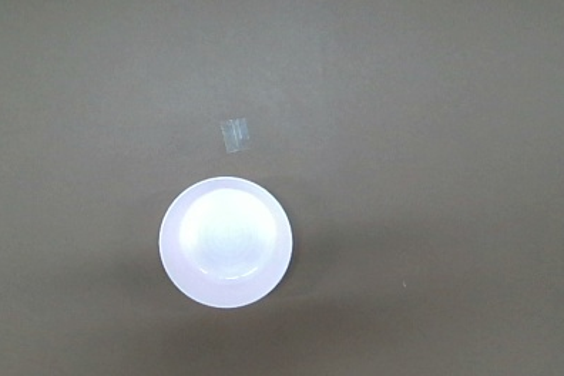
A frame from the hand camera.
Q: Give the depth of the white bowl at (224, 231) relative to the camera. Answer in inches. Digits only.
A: 21.2
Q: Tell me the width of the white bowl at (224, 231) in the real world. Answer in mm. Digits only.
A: 124
